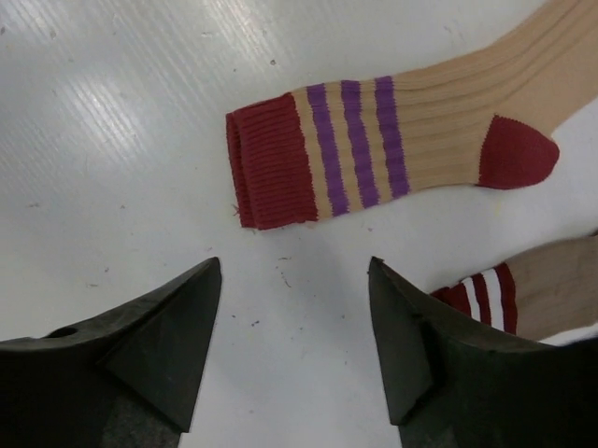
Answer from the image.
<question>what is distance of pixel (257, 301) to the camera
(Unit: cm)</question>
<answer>25.4 centimetres</answer>
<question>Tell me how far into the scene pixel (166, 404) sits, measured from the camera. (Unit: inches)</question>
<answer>3.7 inches</answer>
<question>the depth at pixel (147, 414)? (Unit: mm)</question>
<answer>84 millimetres</answer>
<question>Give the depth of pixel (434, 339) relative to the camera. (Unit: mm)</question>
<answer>75 millimetres</answer>
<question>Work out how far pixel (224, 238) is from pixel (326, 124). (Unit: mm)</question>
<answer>97 millimetres</answer>
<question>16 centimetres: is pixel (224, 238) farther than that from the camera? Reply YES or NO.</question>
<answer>YES</answer>
